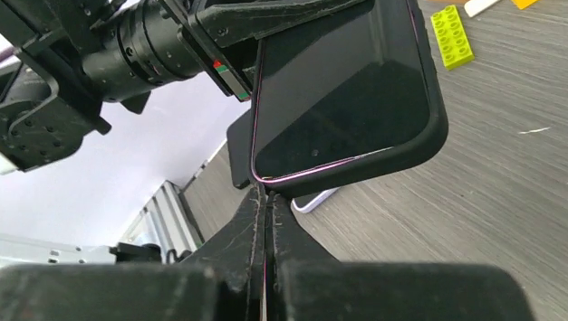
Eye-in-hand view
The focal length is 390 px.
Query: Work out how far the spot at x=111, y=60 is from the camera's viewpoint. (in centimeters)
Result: Depth: 24.8 cm.
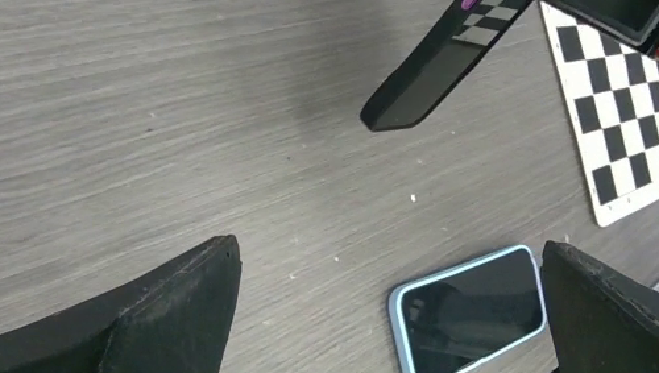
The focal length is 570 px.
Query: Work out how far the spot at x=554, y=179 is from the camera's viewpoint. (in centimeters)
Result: Depth: 51.4 cm.
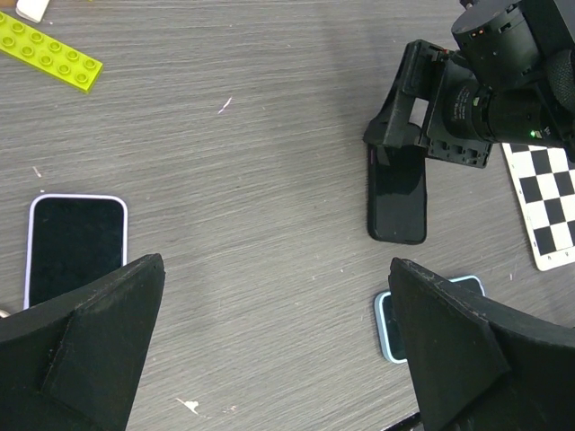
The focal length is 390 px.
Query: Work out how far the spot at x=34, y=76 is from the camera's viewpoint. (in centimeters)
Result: Depth: 34.4 cm.
